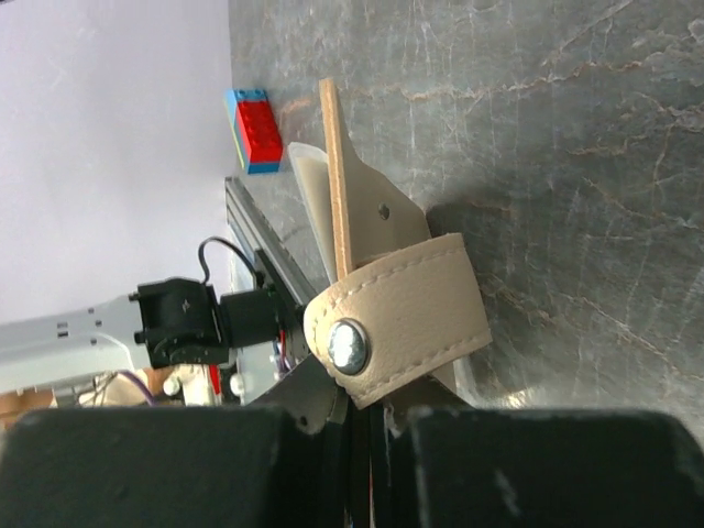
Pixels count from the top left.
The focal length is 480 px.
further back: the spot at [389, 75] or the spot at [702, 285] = the spot at [389, 75]
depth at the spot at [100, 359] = 44.2 centimetres
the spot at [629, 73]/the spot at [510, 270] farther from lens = the spot at [510, 270]
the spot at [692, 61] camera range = 12.3 centimetres
